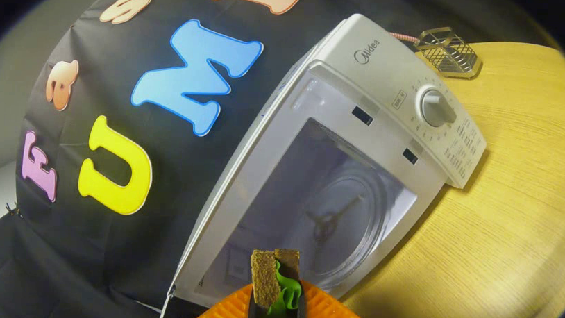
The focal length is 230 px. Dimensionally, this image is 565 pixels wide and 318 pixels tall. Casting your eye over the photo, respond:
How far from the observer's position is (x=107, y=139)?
1.937ft

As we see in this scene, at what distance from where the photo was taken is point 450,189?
0.246m

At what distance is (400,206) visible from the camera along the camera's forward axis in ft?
0.856

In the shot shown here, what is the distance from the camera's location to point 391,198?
0.920 feet

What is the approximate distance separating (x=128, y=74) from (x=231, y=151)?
1.512 feet

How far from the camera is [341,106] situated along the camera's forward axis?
19.0 centimetres

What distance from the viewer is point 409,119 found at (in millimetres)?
182

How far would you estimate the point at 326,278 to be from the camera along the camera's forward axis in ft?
0.919

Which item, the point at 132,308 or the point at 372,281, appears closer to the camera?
the point at 372,281

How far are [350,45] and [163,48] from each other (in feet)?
2.086

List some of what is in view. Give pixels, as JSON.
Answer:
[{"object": "round glass turntable", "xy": [340, 221]}, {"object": "small wire basket", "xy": [448, 51]}, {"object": "food", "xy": [274, 305]}, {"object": "white microwave", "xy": [340, 145]}, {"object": "wooden table", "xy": [520, 214]}]

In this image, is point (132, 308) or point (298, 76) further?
point (132, 308)

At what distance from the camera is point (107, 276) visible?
620 millimetres

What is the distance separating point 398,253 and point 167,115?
2.195ft

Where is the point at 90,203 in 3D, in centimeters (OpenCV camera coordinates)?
(-71.7, 15.1, 61.0)

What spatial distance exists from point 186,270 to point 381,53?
307 millimetres

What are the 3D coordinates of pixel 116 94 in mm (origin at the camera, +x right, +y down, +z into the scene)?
(-525, -271, 565)

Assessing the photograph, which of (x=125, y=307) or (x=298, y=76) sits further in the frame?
(x=125, y=307)
